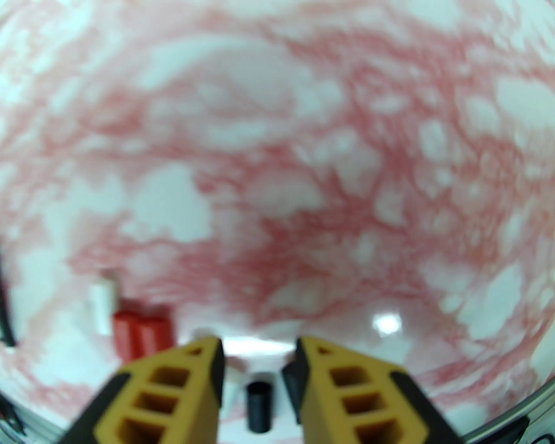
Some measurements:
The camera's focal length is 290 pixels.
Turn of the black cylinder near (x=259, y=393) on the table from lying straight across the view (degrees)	89
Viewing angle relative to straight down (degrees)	7
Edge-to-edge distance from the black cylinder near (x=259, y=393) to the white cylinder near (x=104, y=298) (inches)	3.2
